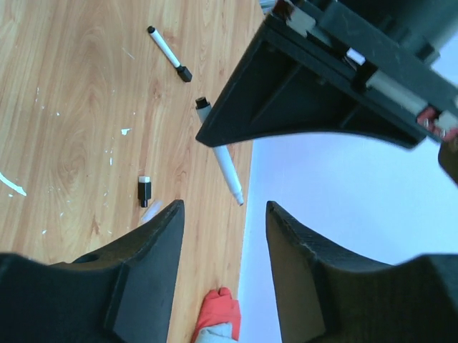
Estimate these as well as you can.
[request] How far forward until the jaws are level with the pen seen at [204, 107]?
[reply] approx. 2.4 in
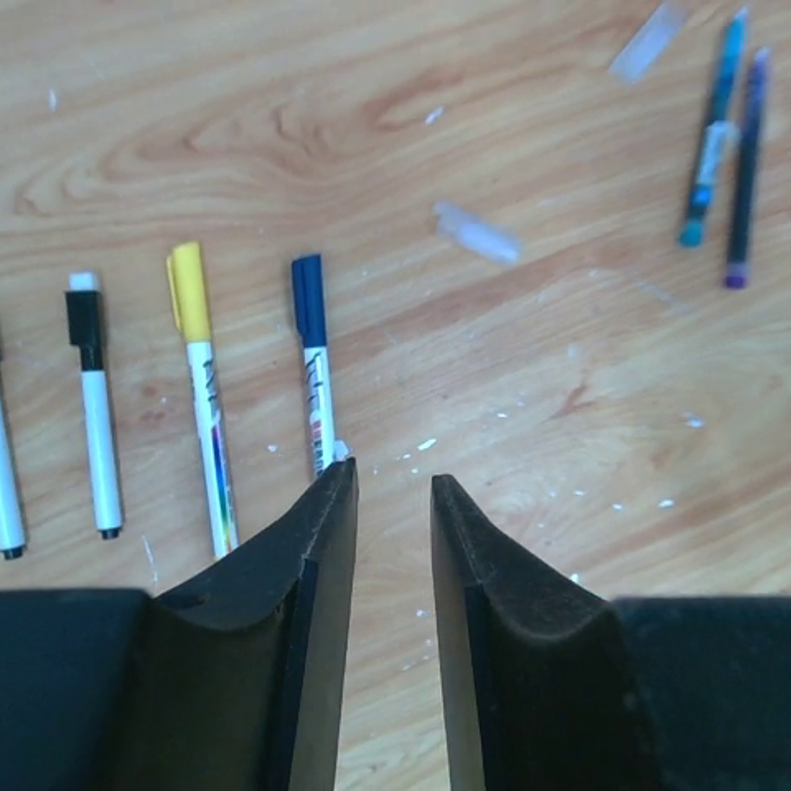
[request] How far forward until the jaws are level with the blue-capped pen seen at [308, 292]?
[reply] approx. 5.3 in
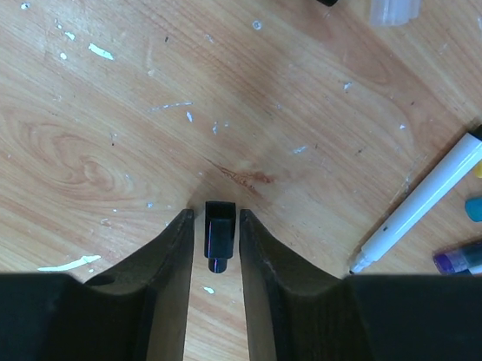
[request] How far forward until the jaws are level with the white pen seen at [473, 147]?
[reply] approx. 0.3 in
